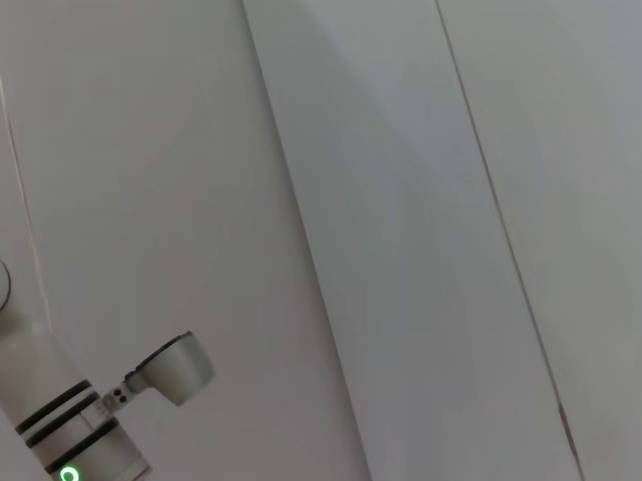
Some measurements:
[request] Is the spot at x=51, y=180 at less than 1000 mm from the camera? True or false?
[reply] true
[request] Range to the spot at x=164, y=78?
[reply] ~889 mm
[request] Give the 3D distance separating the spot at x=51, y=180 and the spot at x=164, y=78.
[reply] ~203 mm
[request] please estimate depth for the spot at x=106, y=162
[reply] ~830 mm
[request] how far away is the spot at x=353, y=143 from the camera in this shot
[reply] ~844 mm
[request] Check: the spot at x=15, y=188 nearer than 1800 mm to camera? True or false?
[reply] true
